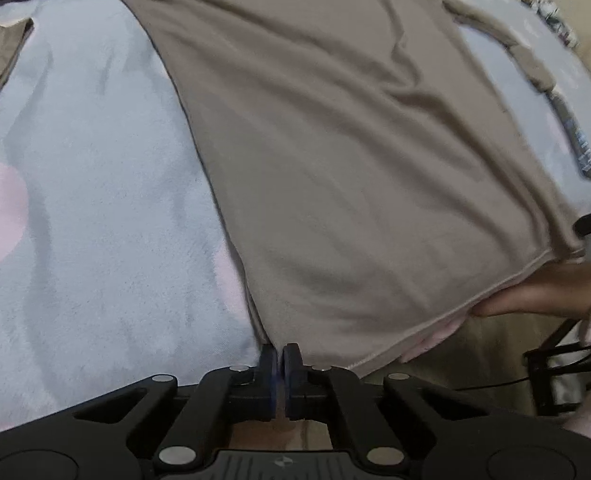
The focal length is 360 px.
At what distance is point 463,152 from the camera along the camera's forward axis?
280 mm

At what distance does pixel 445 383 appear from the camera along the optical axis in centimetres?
66.7

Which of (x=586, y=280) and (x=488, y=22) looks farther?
(x=488, y=22)

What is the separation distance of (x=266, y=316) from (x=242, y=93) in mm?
145

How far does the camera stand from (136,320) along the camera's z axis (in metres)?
0.156

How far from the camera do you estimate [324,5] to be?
298 mm

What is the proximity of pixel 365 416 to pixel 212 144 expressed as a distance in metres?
0.171

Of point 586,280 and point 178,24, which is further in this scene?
point 586,280

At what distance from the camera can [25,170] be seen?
15.8 centimetres

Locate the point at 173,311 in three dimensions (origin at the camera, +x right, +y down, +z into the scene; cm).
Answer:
(-5.9, 3.4, 16.3)

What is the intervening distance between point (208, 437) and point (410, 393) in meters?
0.051

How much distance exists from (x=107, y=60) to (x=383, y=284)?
23.4 centimetres

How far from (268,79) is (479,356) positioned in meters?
0.760

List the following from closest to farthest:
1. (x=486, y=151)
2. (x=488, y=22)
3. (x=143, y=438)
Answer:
1. (x=143, y=438)
2. (x=486, y=151)
3. (x=488, y=22)

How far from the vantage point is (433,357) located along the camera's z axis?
679 mm

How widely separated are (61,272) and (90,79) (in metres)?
0.130

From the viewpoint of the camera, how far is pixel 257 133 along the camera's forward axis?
8.34 inches

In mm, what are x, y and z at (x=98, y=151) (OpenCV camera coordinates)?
(-111, -52, 176)

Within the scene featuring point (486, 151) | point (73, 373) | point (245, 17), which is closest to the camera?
point (73, 373)

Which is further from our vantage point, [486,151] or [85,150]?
[486,151]

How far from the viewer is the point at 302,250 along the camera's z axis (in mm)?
193

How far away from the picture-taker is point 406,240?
0.221 meters

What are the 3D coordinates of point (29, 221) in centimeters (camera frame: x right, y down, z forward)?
(-14.0, -1.3, 15.1)
